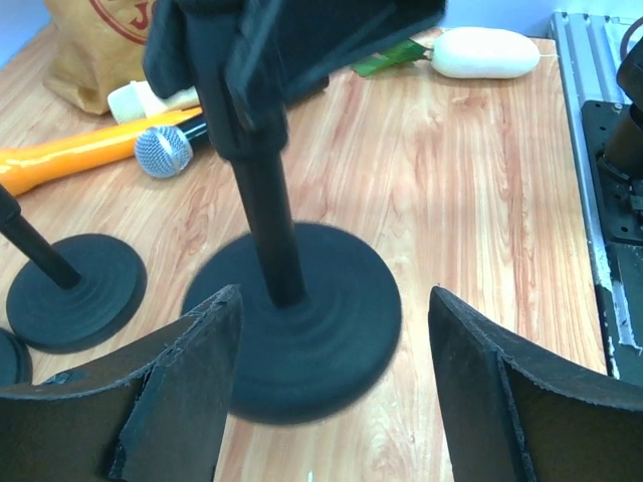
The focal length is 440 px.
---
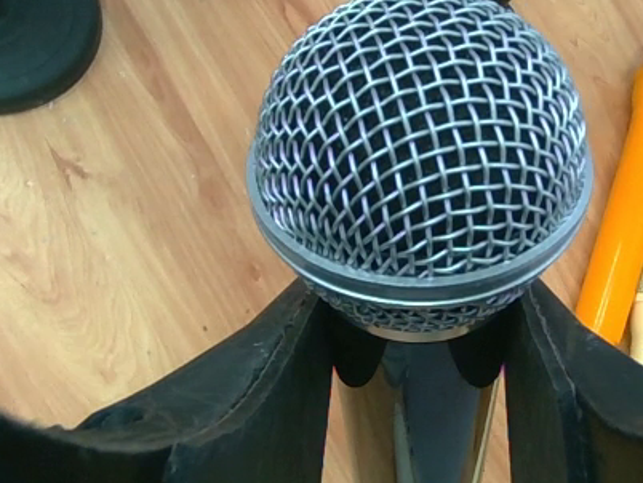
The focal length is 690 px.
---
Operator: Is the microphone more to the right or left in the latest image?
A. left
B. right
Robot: B
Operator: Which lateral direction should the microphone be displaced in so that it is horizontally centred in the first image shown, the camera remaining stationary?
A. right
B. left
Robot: A
